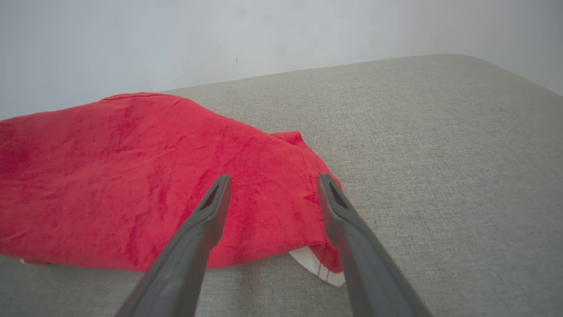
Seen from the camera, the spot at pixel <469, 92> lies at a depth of 25cm.
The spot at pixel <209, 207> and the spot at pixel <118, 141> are 15cm apart.
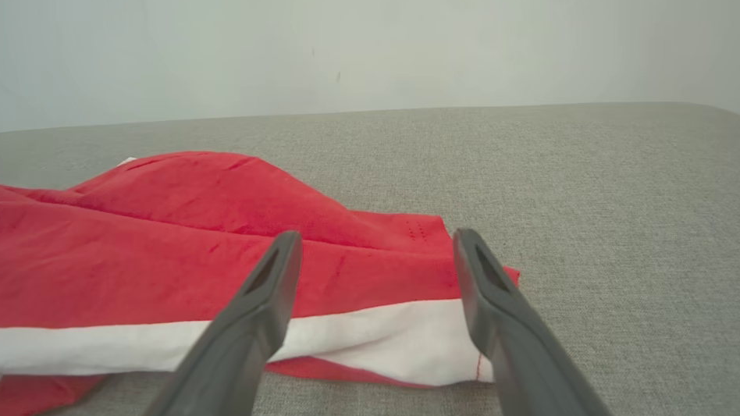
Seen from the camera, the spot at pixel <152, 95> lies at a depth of 66cm.
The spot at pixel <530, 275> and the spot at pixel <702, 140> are 26cm apart.
